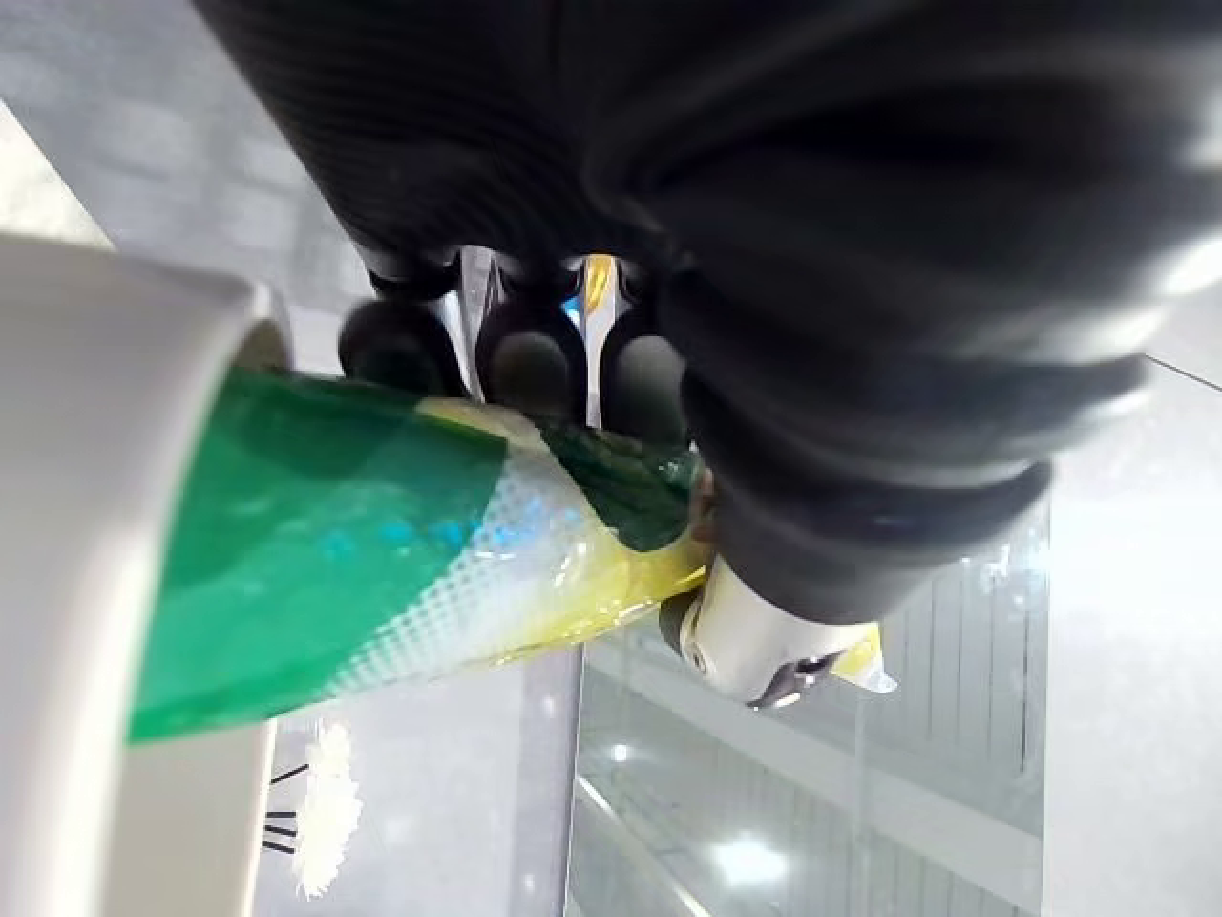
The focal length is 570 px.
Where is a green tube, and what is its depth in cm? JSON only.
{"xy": [371, 535], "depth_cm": 5.9}
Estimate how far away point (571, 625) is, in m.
0.083
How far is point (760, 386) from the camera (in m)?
0.062
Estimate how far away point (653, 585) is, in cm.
8.8
